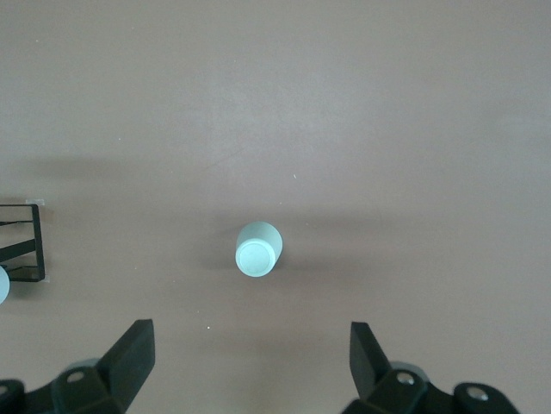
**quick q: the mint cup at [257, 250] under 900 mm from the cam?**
yes

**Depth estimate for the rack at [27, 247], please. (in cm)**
about 52.6 cm

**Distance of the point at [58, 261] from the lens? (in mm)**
about 564 mm

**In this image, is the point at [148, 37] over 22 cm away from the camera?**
yes

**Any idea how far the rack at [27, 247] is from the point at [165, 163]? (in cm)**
about 25.7 cm

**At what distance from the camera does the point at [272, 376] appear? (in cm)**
about 58.5 cm

